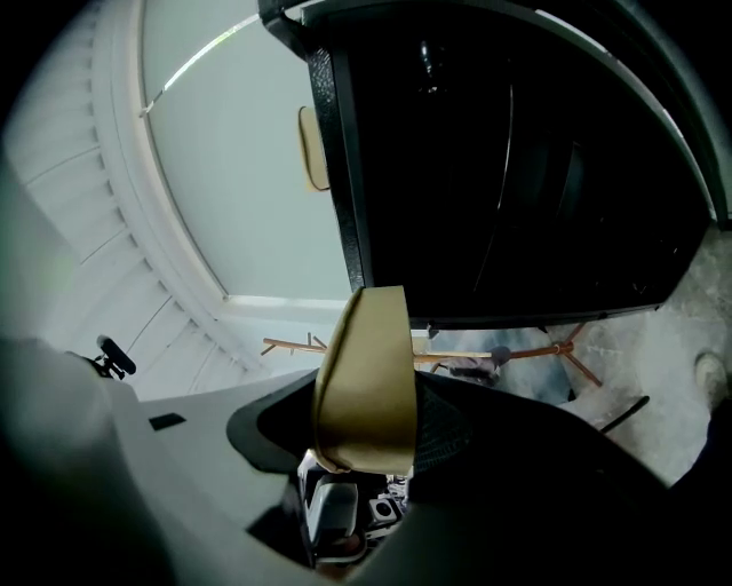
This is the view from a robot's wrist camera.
The estimated depth of the spot at pixel (231, 151) from the camera is 598 mm.
The depth of the spot at pixel (247, 347) is 1666 mm.
Comparing how far the spot at pixel (326, 291) and the spot at pixel (285, 142) are from the camera, the nearer is the spot at pixel (285, 142).
